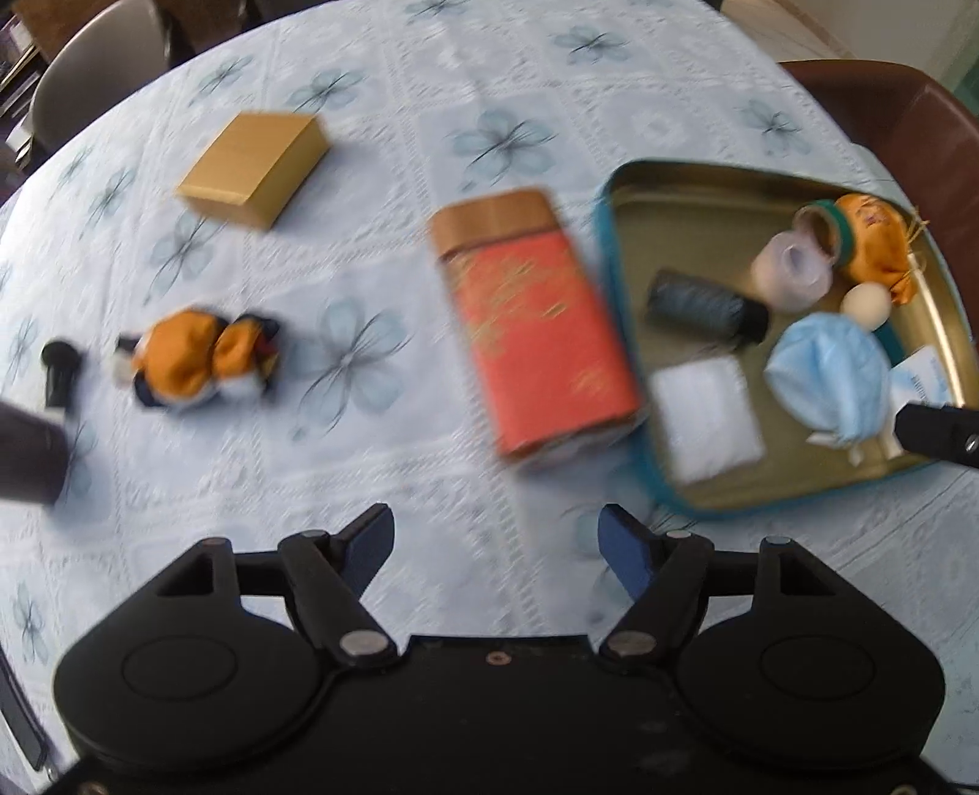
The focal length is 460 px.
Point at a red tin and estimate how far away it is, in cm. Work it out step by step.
Pixel: (533, 318)
Edge pixels: (465, 339), (599, 296)
Span in pixels = √((599 − 465)² + (339 − 296)²) = 141 px
Physical span ≈ 6.0 cm
Distance = focal length × physical span / span in pixels = 460 × 6.0 / 141 = 19.6 cm
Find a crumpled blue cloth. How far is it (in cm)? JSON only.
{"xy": [830, 377], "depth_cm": 21.1}
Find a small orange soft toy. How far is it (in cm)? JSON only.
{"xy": [202, 361], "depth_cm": 21.5}
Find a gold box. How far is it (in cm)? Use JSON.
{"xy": [257, 166], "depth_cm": 25.0}
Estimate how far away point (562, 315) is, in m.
0.185
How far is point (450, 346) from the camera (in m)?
0.251
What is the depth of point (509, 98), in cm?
30.7
